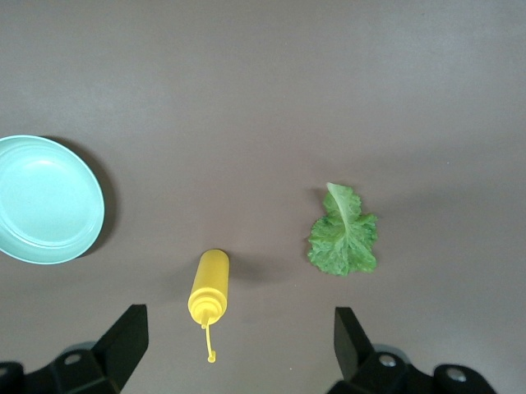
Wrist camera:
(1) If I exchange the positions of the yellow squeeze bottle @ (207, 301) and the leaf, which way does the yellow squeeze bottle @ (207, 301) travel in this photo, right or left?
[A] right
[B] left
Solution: A
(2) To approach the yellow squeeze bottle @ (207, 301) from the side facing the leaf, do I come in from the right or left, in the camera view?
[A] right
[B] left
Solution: A
